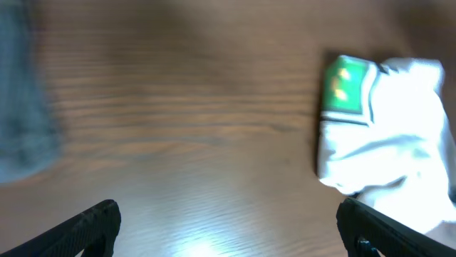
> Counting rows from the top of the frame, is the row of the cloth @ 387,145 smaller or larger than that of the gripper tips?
The row number is smaller for the cloth @ 387,145.
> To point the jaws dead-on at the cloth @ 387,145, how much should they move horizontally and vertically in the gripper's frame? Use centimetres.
Aligning the claw with the cloth @ 387,145 in the end effector's frame takes 19.9 cm right and 7.5 cm down.
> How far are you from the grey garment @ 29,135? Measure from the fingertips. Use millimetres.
Looks like 206 mm.
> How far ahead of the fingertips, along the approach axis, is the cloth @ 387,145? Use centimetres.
Roughly 18.1 cm ahead of the tips.
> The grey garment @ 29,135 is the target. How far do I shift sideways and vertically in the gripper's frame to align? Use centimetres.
It's 17.5 cm left and 2.1 cm down in the gripper's frame.
